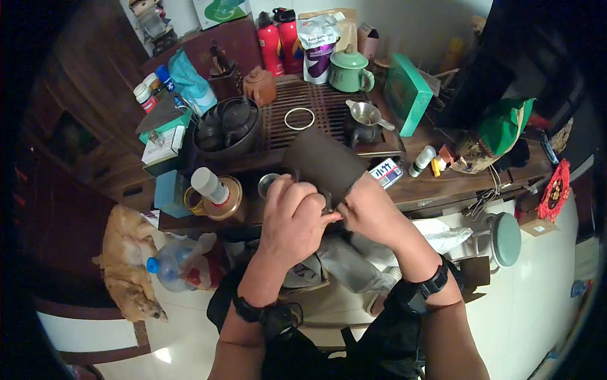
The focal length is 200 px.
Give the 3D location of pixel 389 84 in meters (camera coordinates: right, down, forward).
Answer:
(0.232, -0.324, 0.473)

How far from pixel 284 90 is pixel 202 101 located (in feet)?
0.732

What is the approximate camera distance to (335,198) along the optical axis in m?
0.239

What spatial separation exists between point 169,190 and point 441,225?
2.644 feet

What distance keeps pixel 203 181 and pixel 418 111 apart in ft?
1.601

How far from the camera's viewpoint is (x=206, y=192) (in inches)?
12.48

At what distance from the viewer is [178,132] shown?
0.389 meters

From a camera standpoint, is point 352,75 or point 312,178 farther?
point 352,75

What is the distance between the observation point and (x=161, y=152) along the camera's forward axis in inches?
14.69

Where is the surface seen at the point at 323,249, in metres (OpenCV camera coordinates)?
(0.041, 0.174, 0.609)

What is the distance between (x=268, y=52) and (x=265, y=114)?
0.229 meters

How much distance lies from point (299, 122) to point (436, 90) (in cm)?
48.4

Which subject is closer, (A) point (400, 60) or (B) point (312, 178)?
(B) point (312, 178)

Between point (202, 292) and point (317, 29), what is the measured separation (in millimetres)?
905

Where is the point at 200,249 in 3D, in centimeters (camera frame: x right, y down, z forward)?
(-33.1, 16.4, 50.6)

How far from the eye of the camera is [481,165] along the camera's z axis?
35.9 cm

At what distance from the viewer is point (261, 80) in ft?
1.323

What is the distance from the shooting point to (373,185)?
0.755ft

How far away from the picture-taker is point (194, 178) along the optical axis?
30.3 centimetres

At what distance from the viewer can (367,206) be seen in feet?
0.725
